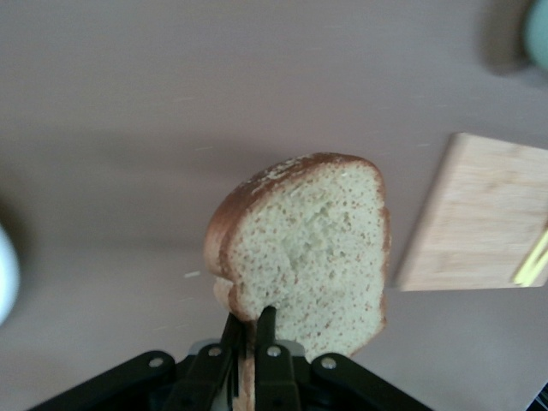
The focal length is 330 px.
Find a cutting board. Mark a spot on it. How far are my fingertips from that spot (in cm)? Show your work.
Where the fingertips would meet: pixel (254, 327), depth ~ 16.4 cm
Cutting board: pixel (484, 218), depth ~ 48.1 cm
Ahead = object depth - fingertip depth = 48.1 - 16.4 = 31.7 cm
Right of the fingertips ~ 31.5 cm
Down from the fingertips ~ -4.2 cm
Straight-line distance = sqrt(ahead**2 + right**2 + down**2) = sqrt(31.7**2 + 31.5**2 + (-4.2)**2) = 44.9 cm
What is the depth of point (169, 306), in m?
0.40
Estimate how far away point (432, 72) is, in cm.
37.2
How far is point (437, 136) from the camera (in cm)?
41.1
